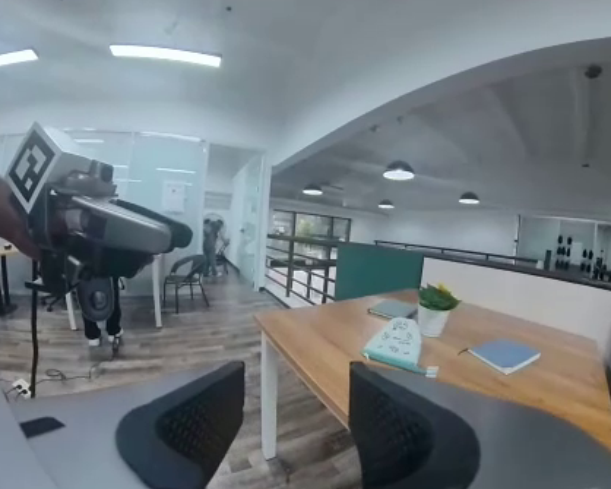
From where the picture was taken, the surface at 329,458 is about 812 millimetres away.
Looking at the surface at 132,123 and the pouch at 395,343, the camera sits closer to the pouch at 395,343.
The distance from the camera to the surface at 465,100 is 2626 millimetres.
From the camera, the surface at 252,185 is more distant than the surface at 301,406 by 2601 millimetres.
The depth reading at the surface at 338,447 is 886 millimetres.
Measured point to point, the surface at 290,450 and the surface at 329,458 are 202 millimetres apart.
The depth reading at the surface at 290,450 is 855 millimetres.
